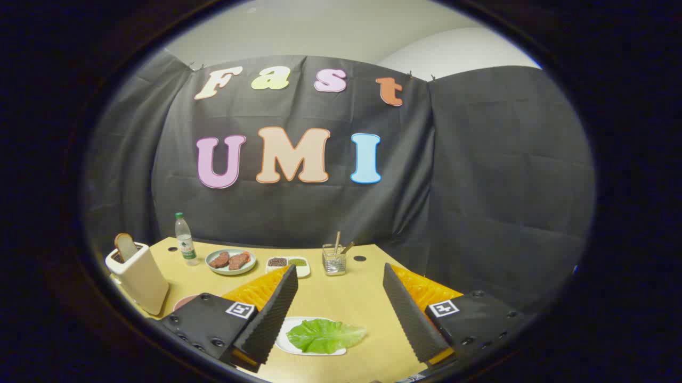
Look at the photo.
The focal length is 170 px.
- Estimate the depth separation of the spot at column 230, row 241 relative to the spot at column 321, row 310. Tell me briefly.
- 40.5 centimetres more distance.
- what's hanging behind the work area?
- Black cloth with colourful letters on it
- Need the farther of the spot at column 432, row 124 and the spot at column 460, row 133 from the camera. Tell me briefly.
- Probably the spot at column 432, row 124.
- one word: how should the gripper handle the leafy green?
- Gently
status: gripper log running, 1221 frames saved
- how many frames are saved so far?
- 1221 frames have been saved.
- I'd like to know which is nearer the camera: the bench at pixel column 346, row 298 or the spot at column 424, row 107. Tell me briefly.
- The bench at pixel column 346, row 298, by the look of it.
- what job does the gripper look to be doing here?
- It looks like food prep, with the gripper over a plate of lettuce.
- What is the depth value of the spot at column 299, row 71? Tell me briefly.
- Close to 76.7 centimetres.
